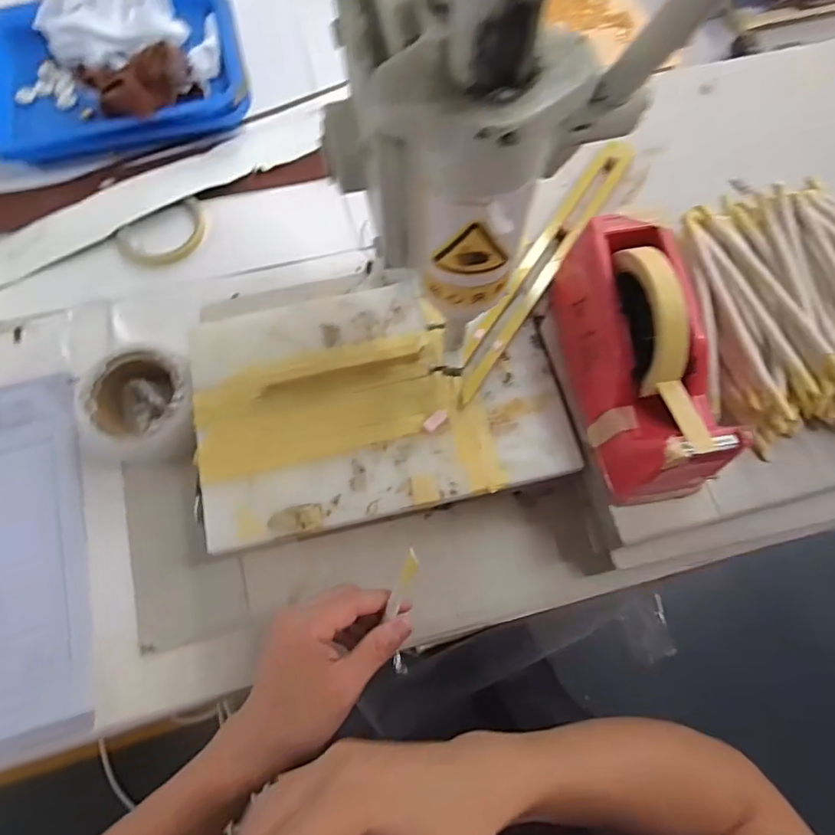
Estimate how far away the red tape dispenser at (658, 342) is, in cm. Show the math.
Edge pixels: (590, 221), (686, 496)
Physical size ~ 21.4 cm
Apparent size = sqrt((686 - 590)**2 + (496 - 221)**2) = 291 px
Focal length ~ 540 px
Distance = focal length * physical size / apparent size = 540 * 21.4 / 291 = 39.7 cm
